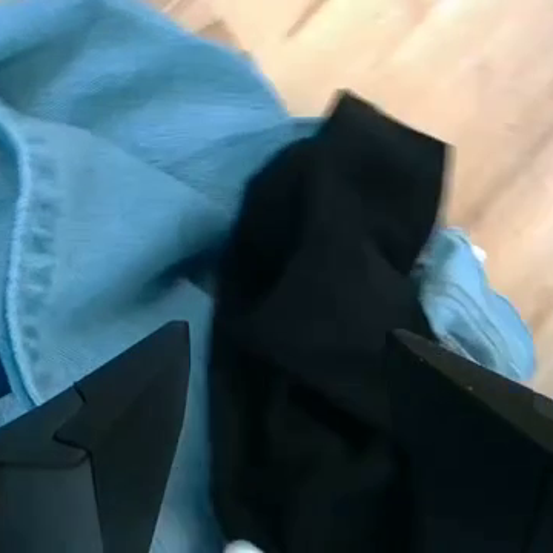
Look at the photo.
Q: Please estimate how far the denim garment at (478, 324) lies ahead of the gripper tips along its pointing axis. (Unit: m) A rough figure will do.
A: 0.13 meters.
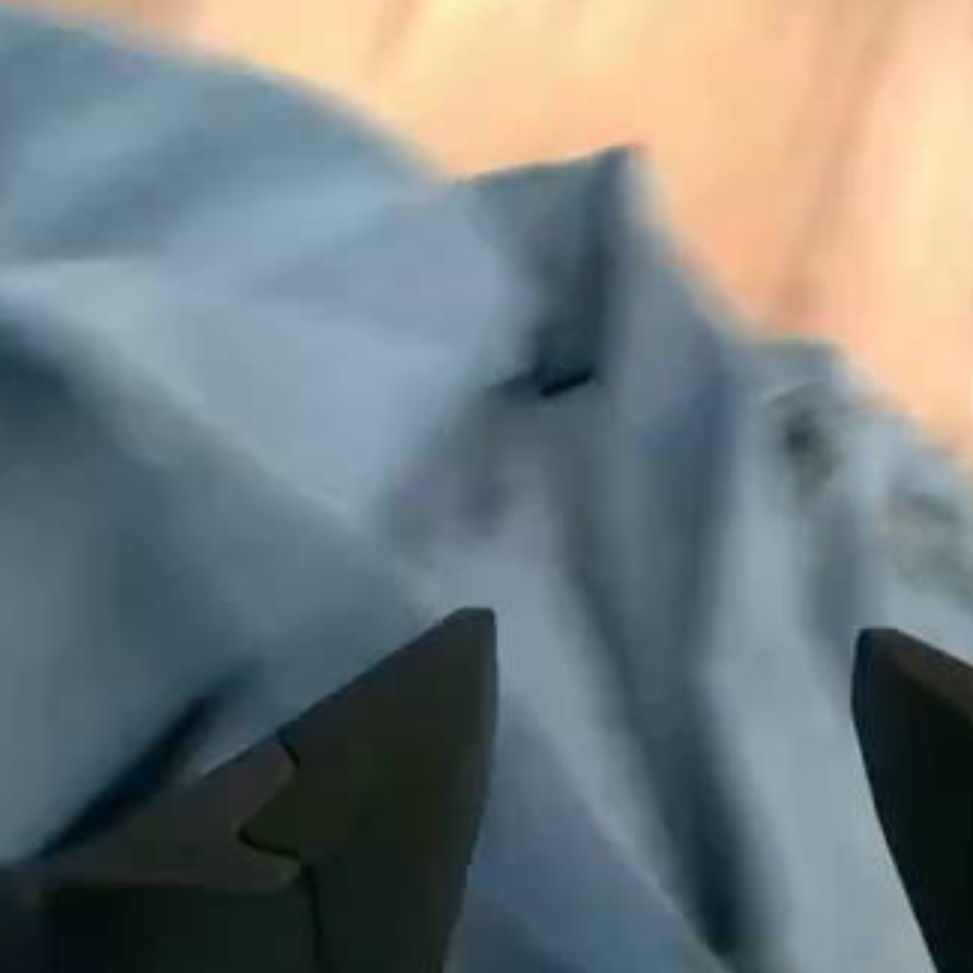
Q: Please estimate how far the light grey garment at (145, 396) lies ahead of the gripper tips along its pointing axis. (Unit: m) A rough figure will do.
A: 0.02 meters.
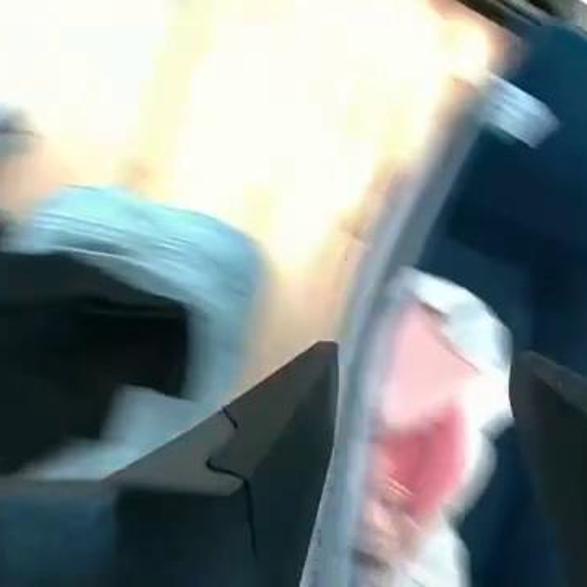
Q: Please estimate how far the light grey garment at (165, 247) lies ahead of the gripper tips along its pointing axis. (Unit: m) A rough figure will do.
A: 0.28 meters.
